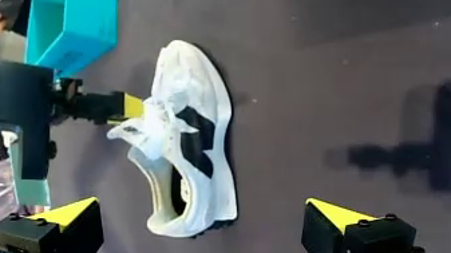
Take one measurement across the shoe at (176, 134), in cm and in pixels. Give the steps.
Physical size ≈ 22.2 cm
Edge pixels: (153, 82), (215, 221)
Apparent size = √((215 − 153)² + (221 − 82)²) = 152 px
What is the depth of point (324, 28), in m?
0.318
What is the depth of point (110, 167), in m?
0.630
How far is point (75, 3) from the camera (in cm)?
55.2
